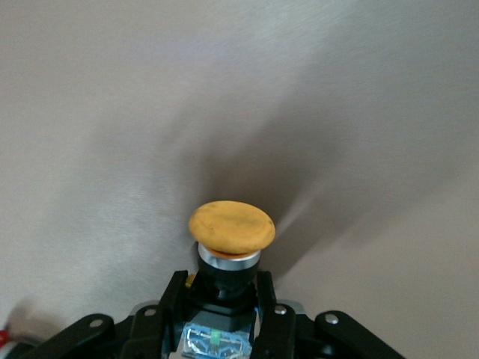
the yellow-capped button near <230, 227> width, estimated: 3.8 centimeters
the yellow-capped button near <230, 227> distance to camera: 12.5 centimeters
